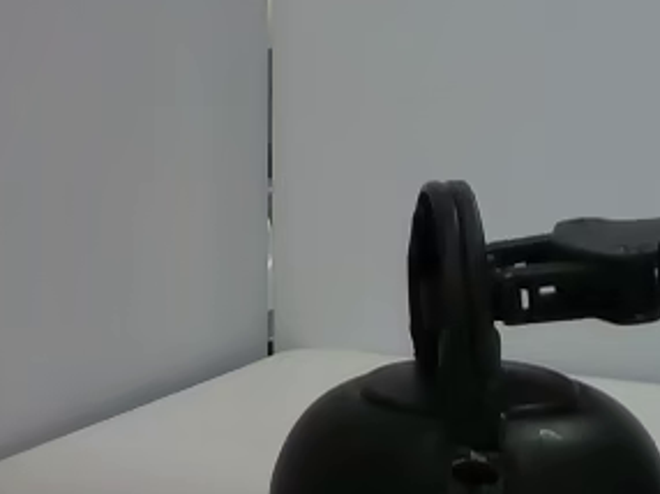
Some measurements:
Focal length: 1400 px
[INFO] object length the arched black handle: 3.4 inches
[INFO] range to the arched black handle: 17.1 inches
